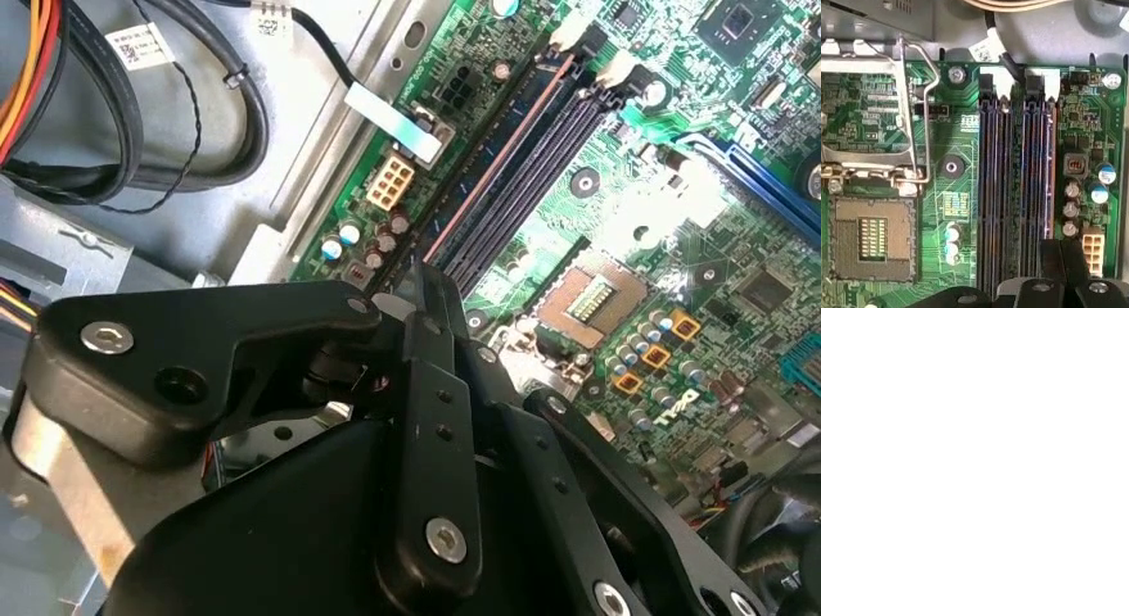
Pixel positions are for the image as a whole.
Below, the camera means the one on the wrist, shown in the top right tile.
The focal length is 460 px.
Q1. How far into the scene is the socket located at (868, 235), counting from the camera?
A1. 0.234 metres

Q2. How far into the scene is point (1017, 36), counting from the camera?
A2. 0.219 metres

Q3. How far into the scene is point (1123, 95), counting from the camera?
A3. 0.208 metres

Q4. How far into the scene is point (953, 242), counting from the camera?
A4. 0.225 metres

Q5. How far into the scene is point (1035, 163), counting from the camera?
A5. 0.213 metres

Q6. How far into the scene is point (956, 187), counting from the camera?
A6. 0.226 metres

